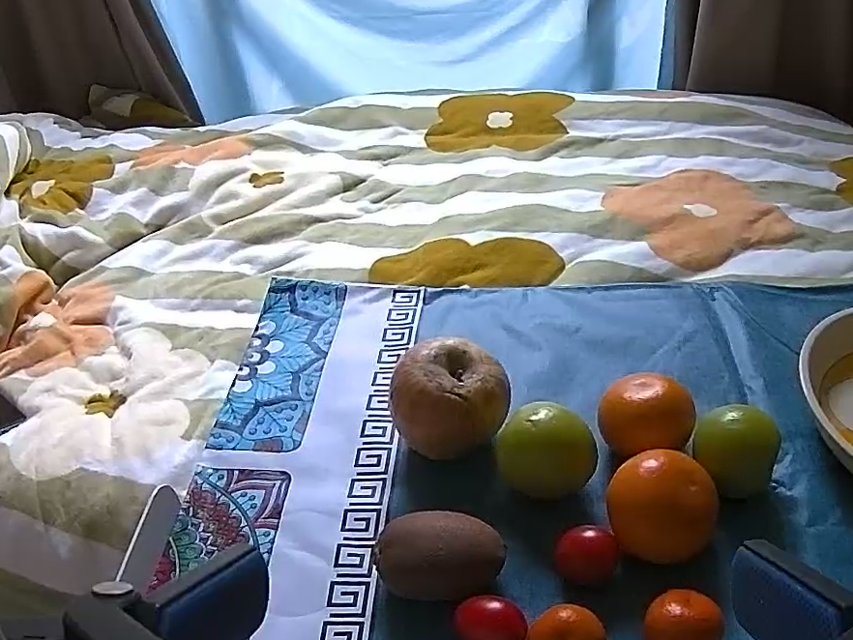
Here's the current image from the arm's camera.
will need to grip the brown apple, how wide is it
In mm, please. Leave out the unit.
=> 69
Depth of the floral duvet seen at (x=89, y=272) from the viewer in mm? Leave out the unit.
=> 1019
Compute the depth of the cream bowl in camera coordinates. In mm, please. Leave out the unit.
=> 486
